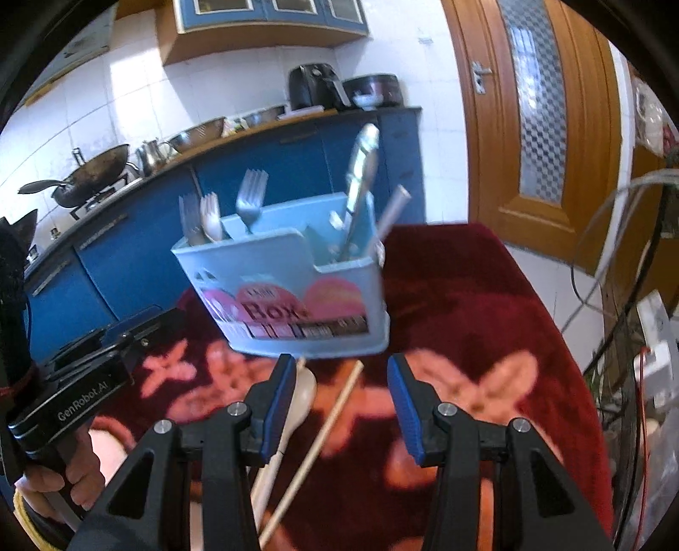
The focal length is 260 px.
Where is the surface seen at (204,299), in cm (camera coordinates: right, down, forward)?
(-14.3, 0.6, 24.8)

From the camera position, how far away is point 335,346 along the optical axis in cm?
25.5

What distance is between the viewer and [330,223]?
0.24m

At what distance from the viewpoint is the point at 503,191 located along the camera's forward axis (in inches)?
45.05

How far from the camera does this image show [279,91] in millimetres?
1074

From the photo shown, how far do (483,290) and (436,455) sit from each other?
10.98 inches

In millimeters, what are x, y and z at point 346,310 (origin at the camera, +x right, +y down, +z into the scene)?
(5, 13, 224)

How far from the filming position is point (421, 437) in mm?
68

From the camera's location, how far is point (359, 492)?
0.475ft

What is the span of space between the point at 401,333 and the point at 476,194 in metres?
1.38

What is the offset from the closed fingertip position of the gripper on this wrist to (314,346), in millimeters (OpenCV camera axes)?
(-27, 16, 129)

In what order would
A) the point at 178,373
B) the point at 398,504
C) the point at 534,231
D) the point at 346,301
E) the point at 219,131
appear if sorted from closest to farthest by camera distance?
1. the point at 398,504
2. the point at 346,301
3. the point at 178,373
4. the point at 219,131
5. the point at 534,231

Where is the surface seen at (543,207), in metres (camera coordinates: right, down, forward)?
(1.085, -0.466, 1.023)

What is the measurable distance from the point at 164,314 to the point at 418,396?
0.16 meters

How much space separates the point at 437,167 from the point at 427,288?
1353 millimetres

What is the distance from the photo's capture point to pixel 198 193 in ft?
1.94

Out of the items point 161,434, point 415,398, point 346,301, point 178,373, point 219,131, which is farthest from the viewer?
point 219,131

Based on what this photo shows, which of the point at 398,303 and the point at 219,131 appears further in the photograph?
the point at 219,131

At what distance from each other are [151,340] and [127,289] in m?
0.59

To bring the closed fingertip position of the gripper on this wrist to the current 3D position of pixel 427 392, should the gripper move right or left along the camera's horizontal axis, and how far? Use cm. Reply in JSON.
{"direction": "right", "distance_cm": 3.1}

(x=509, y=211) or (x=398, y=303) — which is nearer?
(x=398, y=303)

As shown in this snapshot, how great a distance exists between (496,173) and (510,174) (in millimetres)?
85

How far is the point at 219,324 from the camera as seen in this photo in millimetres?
268

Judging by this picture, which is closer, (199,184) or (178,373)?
(178,373)

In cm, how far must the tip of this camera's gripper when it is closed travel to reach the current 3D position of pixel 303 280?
9.5

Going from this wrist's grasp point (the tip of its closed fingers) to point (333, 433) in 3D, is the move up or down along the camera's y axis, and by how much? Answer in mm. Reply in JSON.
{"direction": "down", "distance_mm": 75}

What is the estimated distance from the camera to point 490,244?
0.37 metres
